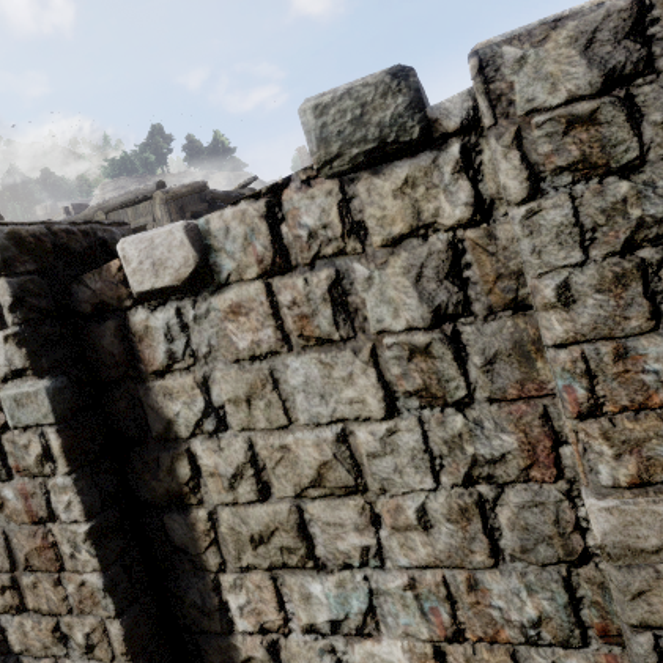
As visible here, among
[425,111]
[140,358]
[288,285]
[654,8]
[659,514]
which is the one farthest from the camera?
[140,358]

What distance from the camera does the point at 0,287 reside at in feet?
10.5

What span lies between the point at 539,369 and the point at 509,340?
21 cm

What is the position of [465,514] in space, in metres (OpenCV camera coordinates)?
(0.76, 1.03, 2.93)

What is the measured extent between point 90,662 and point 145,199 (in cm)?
1306

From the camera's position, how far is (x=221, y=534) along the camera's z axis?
3541 mm

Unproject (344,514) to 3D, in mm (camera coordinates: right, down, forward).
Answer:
(80, 1114, 3190)

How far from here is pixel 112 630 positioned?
3.49 metres

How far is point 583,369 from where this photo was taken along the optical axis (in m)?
2.18

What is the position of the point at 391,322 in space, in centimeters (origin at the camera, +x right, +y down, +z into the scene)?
(34, -6, 283)

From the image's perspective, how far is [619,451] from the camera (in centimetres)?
220

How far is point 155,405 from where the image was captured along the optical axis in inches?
138

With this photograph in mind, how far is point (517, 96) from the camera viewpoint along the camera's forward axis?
2.03 m

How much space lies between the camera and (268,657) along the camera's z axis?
3.62 metres

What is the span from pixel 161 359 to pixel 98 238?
1275 mm

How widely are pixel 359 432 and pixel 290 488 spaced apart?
25.0 inches

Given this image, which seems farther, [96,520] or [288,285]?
[96,520]

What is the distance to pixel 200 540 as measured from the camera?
361 centimetres

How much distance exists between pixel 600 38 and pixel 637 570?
7.42 ft

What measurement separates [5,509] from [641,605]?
386cm

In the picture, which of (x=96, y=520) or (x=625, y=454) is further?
(x=96, y=520)

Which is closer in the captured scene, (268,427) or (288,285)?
(288,285)

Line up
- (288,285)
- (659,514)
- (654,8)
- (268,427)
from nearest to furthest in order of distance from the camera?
(654,8), (659,514), (288,285), (268,427)
